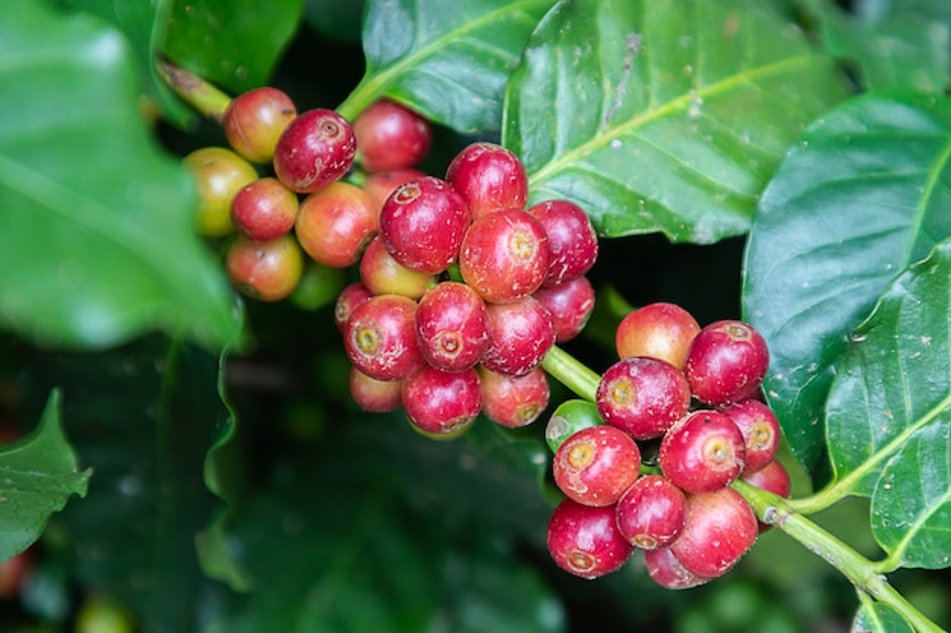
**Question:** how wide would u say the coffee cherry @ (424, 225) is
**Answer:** 1.4 centimetres

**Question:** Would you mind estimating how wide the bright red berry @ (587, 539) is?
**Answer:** 1.2 centimetres

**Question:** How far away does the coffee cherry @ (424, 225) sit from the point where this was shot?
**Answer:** 24.5 centimetres

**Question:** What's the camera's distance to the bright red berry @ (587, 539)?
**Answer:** 24.7 centimetres

